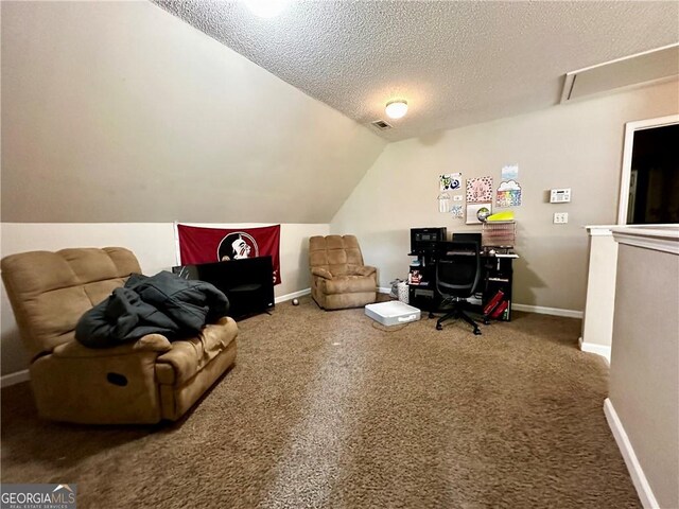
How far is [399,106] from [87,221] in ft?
10.1

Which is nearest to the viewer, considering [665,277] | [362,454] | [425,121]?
[665,277]

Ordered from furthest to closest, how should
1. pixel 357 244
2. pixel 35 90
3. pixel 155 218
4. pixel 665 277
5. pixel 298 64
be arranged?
1. pixel 357 244
2. pixel 155 218
3. pixel 298 64
4. pixel 35 90
5. pixel 665 277

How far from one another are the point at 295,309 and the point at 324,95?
2.62 metres

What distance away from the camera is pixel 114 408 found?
1449 mm

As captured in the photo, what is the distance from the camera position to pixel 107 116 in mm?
1853

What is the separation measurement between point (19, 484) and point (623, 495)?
8.27ft

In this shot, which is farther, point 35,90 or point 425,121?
point 425,121

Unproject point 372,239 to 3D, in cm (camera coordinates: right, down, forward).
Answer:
(57, -26, 457)

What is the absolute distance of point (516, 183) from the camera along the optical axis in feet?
10.9

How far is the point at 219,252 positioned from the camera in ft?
10.9

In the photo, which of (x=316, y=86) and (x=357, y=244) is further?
(x=357, y=244)

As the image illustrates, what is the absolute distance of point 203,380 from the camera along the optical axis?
65.9 inches

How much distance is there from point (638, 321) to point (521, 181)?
2582mm

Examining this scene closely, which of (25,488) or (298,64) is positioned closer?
(25,488)

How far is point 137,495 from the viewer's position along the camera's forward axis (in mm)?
1103

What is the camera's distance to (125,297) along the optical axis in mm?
1480

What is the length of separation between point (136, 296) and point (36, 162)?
1.23 metres

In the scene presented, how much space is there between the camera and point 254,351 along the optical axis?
2.42 metres

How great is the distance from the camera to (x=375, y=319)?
318 centimetres

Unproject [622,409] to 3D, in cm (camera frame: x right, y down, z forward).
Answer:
(139, 77, 132)

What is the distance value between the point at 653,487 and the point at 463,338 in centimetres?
160

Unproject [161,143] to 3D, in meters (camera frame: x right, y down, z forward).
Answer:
(-1.46, -0.91, 2.20)
